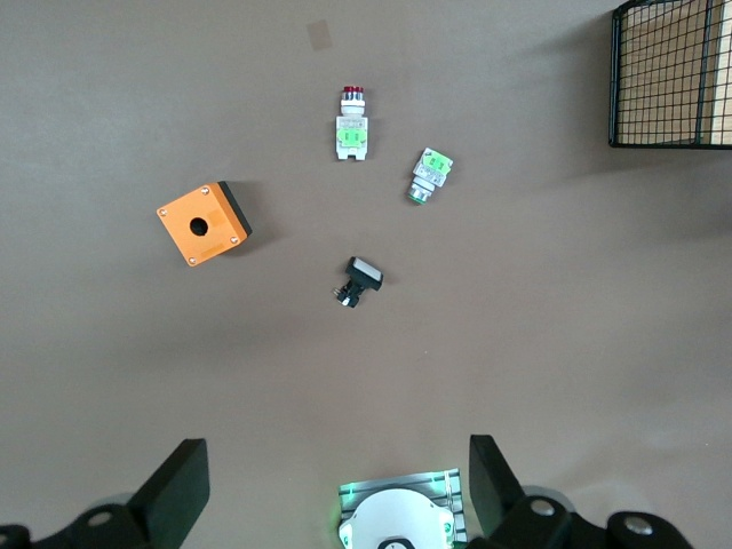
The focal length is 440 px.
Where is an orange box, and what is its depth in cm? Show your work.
Pixel: (204, 222)
Opposite edges: (190, 193), (221, 253)
Size in pixels = sqrt((221 - 190)^2 + (253 - 193)^2) = 68 px
Actual size: about 7.6 cm
Depth = focal length * actual size / size in pixels = 440 * 7.6 / 68 = 49.2 cm
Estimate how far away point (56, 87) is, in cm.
52.5
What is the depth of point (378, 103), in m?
0.538
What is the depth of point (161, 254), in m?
0.588
